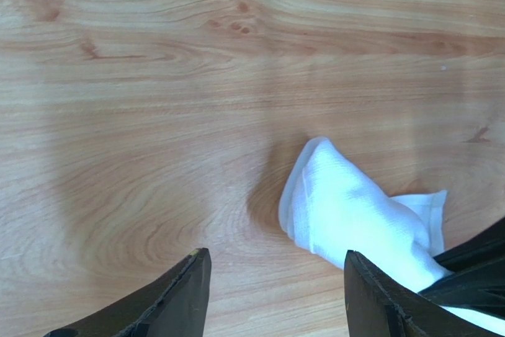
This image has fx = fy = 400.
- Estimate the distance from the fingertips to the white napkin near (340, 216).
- 6.9 cm
